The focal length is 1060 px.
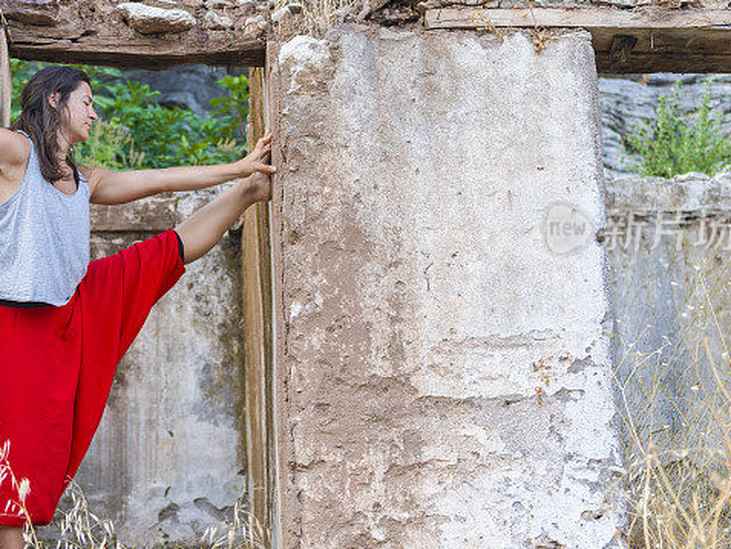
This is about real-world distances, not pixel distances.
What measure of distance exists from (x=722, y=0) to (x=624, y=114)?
543 centimetres

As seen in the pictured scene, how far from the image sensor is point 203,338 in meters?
5.12

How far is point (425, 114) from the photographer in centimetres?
348

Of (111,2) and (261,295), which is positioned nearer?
(111,2)

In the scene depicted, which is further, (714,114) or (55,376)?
(714,114)

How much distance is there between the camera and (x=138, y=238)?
5.13m

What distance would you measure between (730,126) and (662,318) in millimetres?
3551

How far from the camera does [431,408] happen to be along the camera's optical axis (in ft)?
11.0

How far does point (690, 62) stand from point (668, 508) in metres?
1.78

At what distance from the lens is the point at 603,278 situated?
3.50m

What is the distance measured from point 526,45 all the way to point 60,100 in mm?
1610

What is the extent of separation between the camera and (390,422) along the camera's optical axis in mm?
3327

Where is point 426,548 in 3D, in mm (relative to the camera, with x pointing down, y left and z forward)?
(834, -184, 3296)

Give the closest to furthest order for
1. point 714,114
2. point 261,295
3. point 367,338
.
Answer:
point 367,338
point 261,295
point 714,114

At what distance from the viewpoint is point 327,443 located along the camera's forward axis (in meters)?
3.30

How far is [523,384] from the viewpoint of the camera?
3394mm

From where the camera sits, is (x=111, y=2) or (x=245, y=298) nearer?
(x=111, y=2)

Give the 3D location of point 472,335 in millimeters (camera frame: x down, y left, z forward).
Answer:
(191, -337, 3404)

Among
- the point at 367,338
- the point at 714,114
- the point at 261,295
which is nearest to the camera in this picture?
the point at 367,338

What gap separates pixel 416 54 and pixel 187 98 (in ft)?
19.0

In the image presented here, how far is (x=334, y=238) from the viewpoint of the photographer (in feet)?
11.1

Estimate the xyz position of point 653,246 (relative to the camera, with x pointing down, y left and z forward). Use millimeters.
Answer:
(-158, -1562, 5916)

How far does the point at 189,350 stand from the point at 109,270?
1.36m
